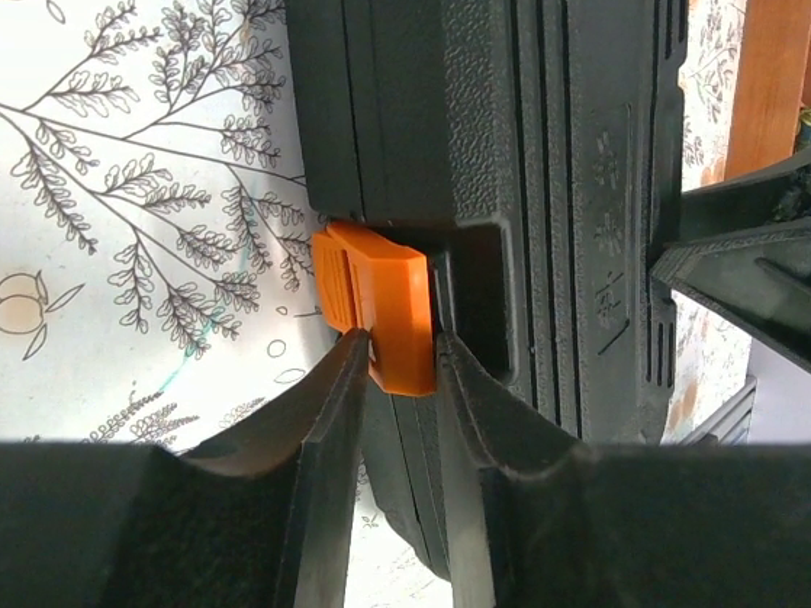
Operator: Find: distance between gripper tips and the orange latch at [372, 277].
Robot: 0.021m
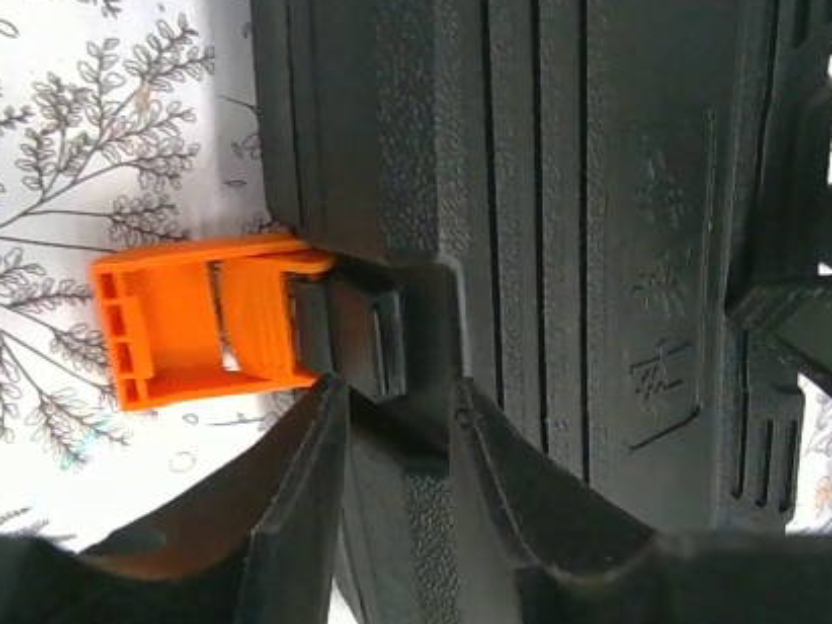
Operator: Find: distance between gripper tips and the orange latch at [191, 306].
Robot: 0.055m
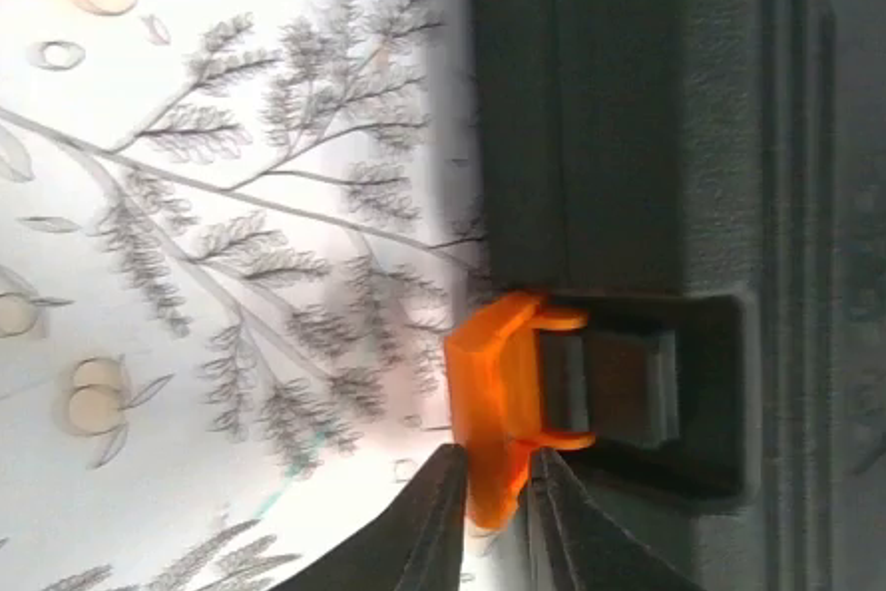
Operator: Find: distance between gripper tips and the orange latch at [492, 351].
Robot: 0.022m
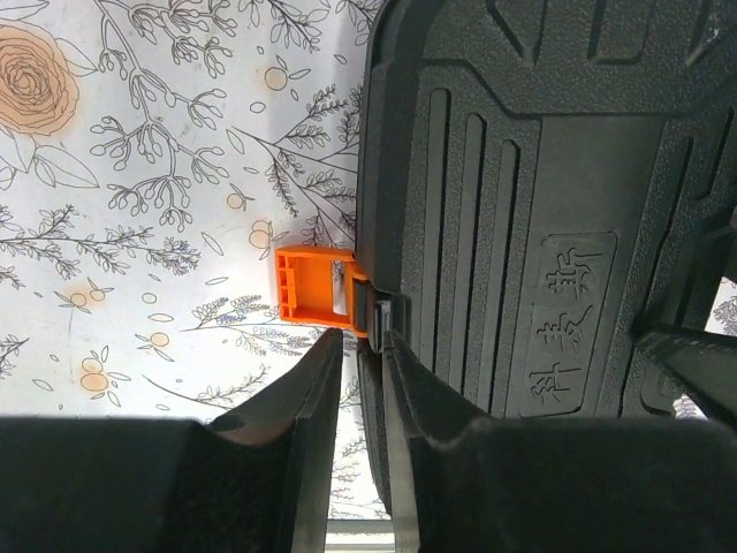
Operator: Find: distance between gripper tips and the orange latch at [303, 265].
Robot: 0.072m
